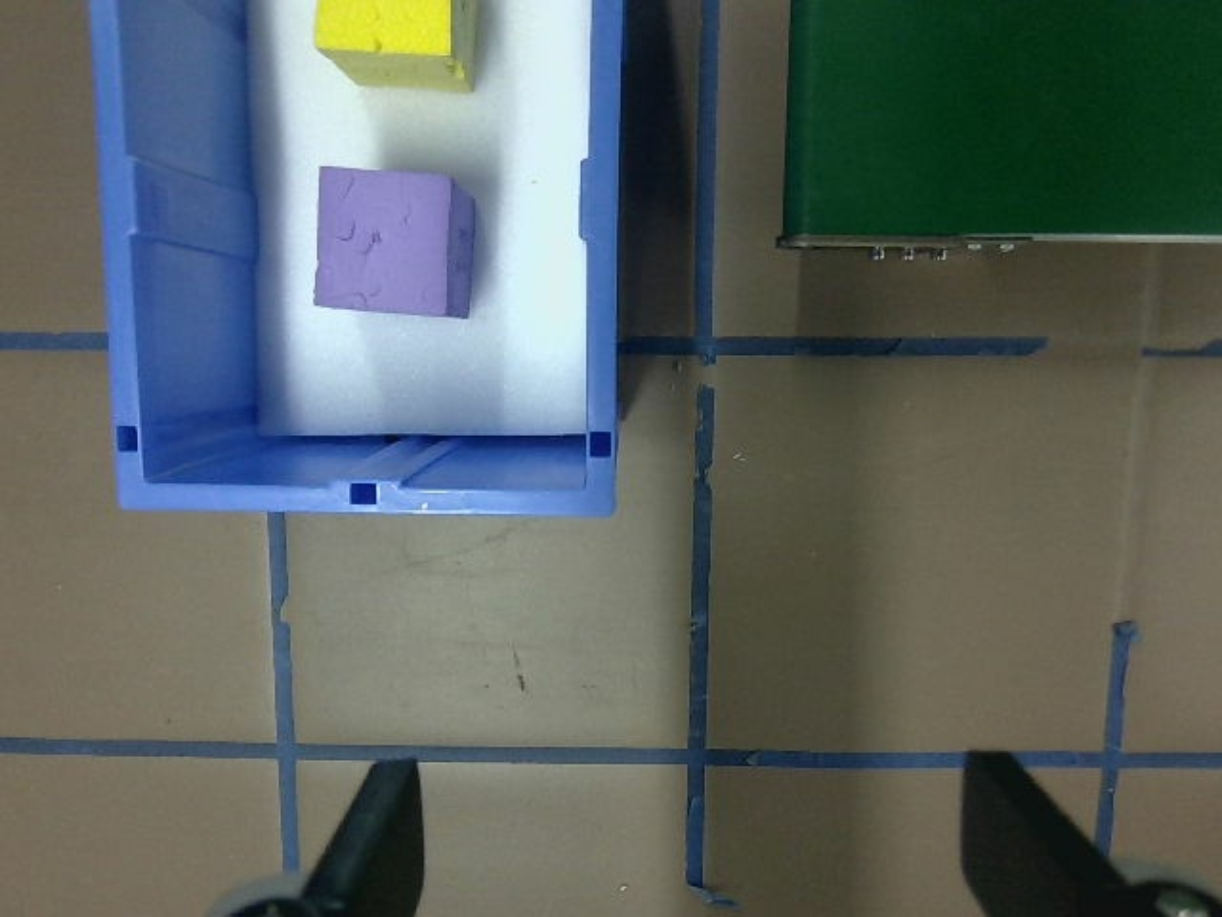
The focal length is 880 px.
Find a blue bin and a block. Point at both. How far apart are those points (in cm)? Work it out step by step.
Blue bin: at (180, 230), depth ≈ 37.9 cm
Block: at (396, 230), depth ≈ 38.7 cm
Gap in the image plane ≈ 9.1 cm
Depth gap = 38.7 − 37.9 = 0.8 cm
Distance = √(gap in the image plane² + depth gap²) = √(9.1² + 0.8²) = 9.1 cm
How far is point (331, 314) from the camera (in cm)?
45.2
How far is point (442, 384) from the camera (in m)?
0.46
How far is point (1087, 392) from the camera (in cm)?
48.0
